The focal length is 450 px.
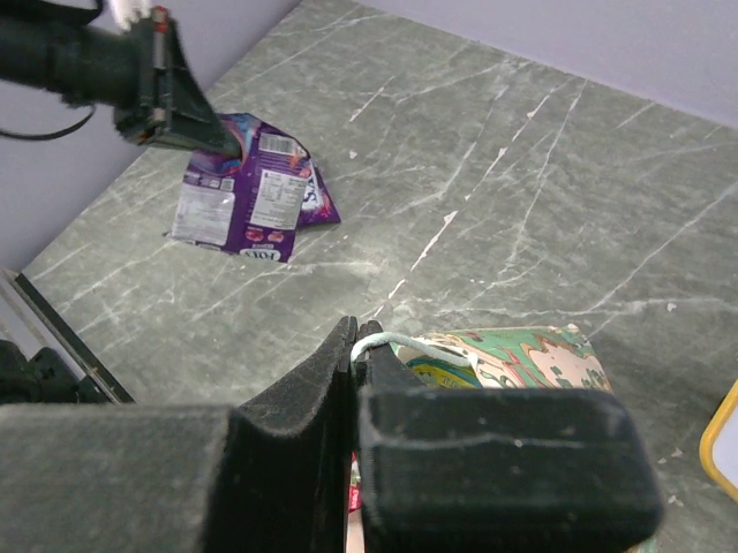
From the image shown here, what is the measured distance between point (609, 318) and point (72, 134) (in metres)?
0.778

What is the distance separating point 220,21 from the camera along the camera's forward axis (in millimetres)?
771

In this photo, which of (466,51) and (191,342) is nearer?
(191,342)

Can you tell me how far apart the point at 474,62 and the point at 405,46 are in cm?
12.1

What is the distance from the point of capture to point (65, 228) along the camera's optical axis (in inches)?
29.20

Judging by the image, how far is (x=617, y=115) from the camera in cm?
58.9

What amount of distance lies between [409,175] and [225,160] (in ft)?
0.862

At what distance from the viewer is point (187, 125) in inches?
15.59

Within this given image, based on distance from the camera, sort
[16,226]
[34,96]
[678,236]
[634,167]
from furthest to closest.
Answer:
[16,226]
[34,96]
[634,167]
[678,236]

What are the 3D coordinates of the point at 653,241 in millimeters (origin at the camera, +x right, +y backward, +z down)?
(312, -509, -36)

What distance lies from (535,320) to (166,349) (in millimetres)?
453

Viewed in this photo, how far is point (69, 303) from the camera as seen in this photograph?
0.643m

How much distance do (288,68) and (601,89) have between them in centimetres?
48.8

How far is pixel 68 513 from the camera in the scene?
3.6cm

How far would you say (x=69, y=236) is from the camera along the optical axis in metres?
0.700

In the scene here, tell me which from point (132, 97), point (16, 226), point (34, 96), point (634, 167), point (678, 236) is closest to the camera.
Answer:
point (132, 97)

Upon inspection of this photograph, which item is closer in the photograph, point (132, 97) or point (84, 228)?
point (132, 97)

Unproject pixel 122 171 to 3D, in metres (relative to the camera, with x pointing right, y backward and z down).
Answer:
(-0.435, -0.767, -0.174)

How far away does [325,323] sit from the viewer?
547 millimetres

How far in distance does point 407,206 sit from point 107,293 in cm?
43.9

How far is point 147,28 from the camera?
0.350 metres

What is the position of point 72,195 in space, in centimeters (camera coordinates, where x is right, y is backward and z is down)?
(-49.1, -72.0, -12.5)

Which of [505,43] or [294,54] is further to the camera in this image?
[294,54]
